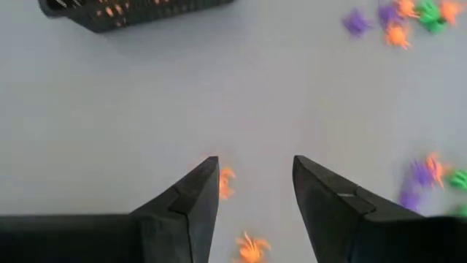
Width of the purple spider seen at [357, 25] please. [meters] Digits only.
0.024

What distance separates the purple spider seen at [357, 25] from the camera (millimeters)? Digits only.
246

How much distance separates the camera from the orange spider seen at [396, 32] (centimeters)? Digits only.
25.1

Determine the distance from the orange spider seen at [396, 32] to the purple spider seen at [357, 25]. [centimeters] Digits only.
4.5

